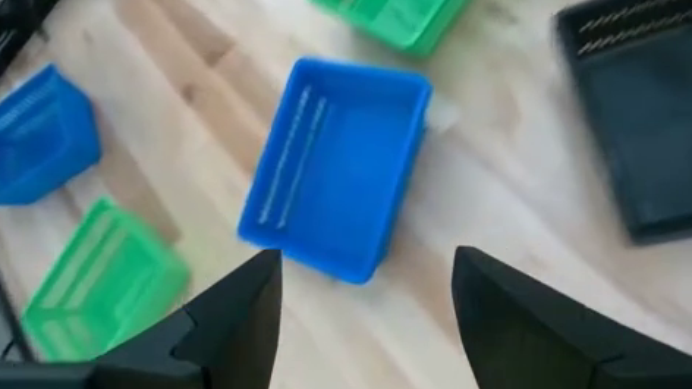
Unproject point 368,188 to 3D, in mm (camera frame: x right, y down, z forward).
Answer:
(19, -5, 405)

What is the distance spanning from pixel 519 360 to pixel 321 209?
0.348 meters

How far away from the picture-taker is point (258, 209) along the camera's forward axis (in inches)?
15.20

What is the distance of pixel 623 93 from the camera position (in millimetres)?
352

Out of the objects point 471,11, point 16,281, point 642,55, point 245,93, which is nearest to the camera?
point 642,55

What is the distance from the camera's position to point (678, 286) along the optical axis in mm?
327

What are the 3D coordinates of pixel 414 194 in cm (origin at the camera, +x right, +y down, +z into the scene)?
(5.6, 0.0, 40.1)

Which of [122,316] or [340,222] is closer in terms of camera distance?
[340,222]

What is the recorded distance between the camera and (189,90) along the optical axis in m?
0.511

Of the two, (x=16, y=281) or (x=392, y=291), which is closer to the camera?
(x=392, y=291)

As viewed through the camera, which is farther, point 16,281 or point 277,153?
point 16,281

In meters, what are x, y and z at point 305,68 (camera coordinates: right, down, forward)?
(-0.034, -0.104, 0.387)

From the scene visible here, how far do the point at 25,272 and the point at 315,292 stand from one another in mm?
390

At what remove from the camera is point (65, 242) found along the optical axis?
53.8 centimetres

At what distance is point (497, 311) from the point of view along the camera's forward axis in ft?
0.275

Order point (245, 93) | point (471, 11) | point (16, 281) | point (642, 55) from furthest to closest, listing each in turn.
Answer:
point (16, 281) → point (245, 93) → point (471, 11) → point (642, 55)

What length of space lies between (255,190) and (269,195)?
1.8 centimetres

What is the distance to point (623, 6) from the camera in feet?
1.062

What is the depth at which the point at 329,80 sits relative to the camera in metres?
0.393

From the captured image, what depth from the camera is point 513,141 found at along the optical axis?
38.2 centimetres

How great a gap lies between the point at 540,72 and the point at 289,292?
0.921 feet

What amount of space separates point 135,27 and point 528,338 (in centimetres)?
61.1

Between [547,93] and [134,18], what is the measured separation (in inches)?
18.99
